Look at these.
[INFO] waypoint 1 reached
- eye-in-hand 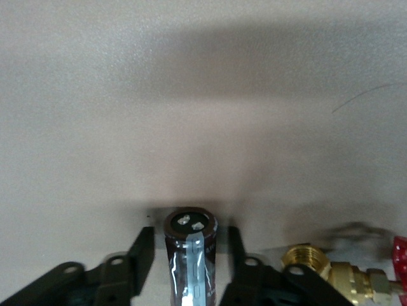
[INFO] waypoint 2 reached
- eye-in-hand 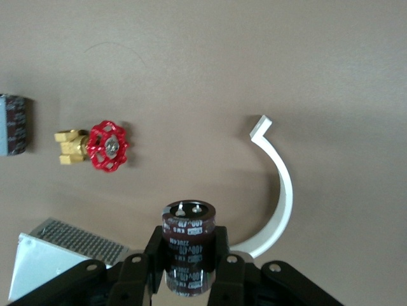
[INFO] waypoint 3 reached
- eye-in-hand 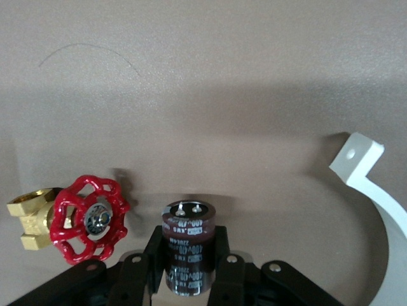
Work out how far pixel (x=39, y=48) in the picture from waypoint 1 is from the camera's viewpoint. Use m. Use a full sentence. Seen from the camera, pixel (x=39, y=48) in the picture from waypoint 1 lies at a depth of 0.125 meters.
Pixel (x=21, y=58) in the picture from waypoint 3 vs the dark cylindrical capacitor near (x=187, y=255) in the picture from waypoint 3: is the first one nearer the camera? No.
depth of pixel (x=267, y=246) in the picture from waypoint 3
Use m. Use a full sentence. Looking through the camera, pixel (x=267, y=246) in the picture from waypoint 3 is about 0.169 meters away.
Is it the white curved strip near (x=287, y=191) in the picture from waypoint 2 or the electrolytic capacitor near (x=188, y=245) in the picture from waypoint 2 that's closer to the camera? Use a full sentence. Between the electrolytic capacitor near (x=188, y=245) in the picture from waypoint 2 and the white curved strip near (x=287, y=191) in the picture from waypoint 2, the nearer to the camera turns out to be the electrolytic capacitor.
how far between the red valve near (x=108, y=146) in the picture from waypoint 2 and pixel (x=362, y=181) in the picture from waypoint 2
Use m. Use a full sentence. The estimated distance from pixel (x=362, y=181) in the picture from waypoint 2 to the red valve near (x=108, y=146) in the picture from waypoint 2 is 0.271 meters.
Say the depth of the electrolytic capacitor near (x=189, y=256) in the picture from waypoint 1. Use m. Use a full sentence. The electrolytic capacitor near (x=189, y=256) in the picture from waypoint 1 sits 0.128 meters from the camera.
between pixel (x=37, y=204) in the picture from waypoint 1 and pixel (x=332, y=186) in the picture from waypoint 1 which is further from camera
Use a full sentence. In terms of distance to the camera, between pixel (x=37, y=204) in the picture from waypoint 1 and pixel (x=332, y=186) in the picture from waypoint 1 the larger belongs to pixel (x=37, y=204) in the picture from waypoint 1.
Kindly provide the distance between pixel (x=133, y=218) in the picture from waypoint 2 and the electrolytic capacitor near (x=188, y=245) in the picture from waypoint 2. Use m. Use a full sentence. The straight-line distance between pixel (x=133, y=218) in the picture from waypoint 2 and the electrolytic capacitor near (x=188, y=245) in the picture from waypoint 2 is 0.194 meters.
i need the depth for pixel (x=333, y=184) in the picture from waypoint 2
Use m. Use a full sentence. The distance between the lens and pixel (x=333, y=184) in the picture from waypoint 2 is 0.272 meters.
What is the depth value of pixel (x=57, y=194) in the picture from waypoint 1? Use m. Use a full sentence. Measured from the camera, pixel (x=57, y=194) in the picture from waypoint 1 is 0.155 meters away.
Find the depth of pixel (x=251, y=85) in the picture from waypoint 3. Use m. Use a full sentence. The z-distance from the camera to pixel (x=251, y=85) in the picture from waypoint 3 is 0.144 meters.
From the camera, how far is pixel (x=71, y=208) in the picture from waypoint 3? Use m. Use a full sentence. Along the camera's viewing axis, pixel (x=71, y=208) in the picture from waypoint 3 is 0.135 meters out.
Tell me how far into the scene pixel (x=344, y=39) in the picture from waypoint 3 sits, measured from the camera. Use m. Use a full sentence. The distance from the camera to pixel (x=344, y=39) in the picture from waypoint 3 comes out to 0.134 meters.
